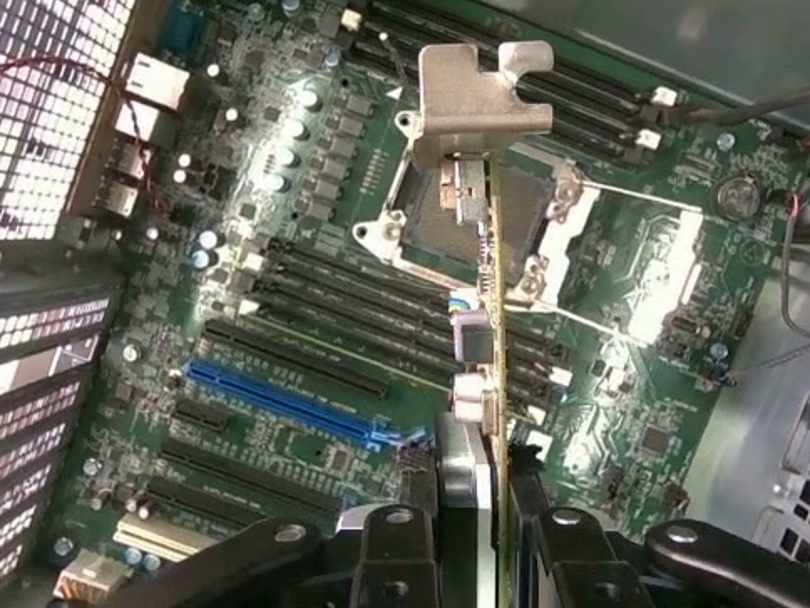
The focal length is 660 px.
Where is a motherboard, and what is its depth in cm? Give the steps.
Position in the image: (280, 365)
Opposite edges: (121, 228), (701, 431)
Size in the image = sqrt((701 - 121)^2 + (431 - 228)^2) = 614 px
Actual size ≈ 29.3 cm
Depth = focal length * actual size / size in the image = 660 * 29.3 / 614 = 31.5 cm
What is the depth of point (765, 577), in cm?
9.3
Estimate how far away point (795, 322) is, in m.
0.329
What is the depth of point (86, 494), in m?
0.314
